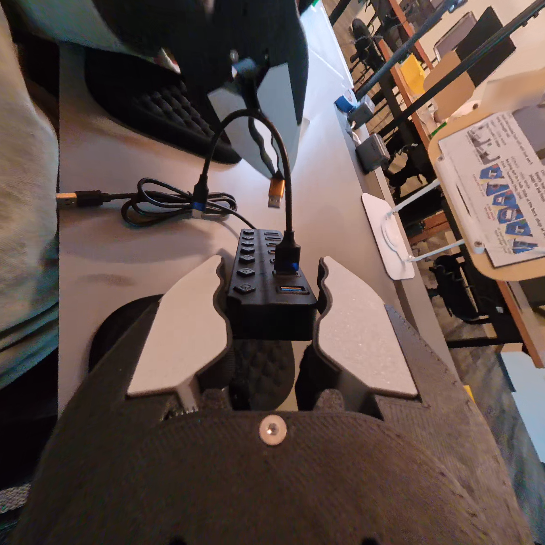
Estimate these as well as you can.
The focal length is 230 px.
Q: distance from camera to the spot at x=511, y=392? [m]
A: The camera is 3.393 m from the spot at x=511, y=392.
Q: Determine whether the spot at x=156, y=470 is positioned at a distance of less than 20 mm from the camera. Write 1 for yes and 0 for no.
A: 0
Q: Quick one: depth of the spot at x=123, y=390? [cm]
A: It's 6.1 cm away.
